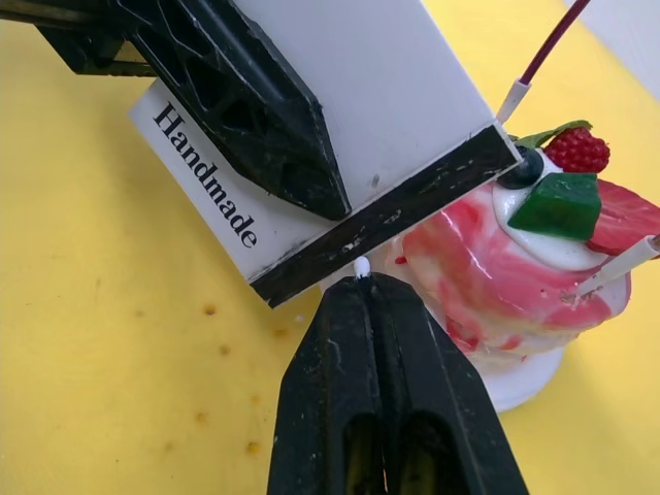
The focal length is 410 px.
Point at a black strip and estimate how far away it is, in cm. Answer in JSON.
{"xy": [485, 155], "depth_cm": 9.2}
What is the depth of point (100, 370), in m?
0.141
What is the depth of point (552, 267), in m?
0.126
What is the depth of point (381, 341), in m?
0.072
